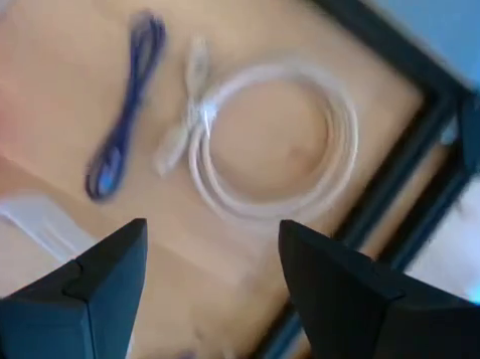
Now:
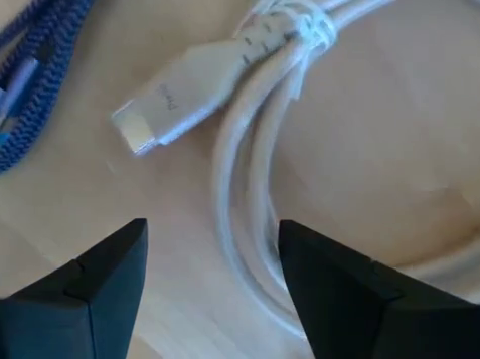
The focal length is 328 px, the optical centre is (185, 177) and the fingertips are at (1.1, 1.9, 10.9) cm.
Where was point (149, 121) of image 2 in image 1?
[162, 161]
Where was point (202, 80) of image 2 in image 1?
[177, 137]
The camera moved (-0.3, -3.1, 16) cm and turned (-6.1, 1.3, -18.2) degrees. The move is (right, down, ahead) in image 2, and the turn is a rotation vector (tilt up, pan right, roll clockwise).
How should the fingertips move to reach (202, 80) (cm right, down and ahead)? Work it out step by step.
Match in image 1: (177, 137)
Lens distortion: small
With the camera's turn undone = (177, 137) rotated by (6.1, -1.3, 18.2) degrees = (188, 100)
Parallax in y = 100 - 80 = 20 px
Pixels from centre = 100 - 177 = -77 px
Depth = (focal length * move down - pixels from centre * move ahead) / parallax = (328 * (-3.1) - (-77) * 16) / 20 = (-1016.8 - (-1232)) / 20 = 215.2 / 20 = 10.8 cm
Right of the camera = (x - centre x) * depth / focal length = (202 - 185) * 10.8 / 328 = 0.6 cm
Down from the camera = (y - centre y) * depth / focal length = (80 - 177) * 10.8 / 328 = -3.2 cm
From the fingertips = (right, down, depth) - fingertips = (0.6, -3.2, 10.8) - (1.1, 1.9, 10.9) = (-0.5, -5.1, -0.1) cm
Between the fingers? no
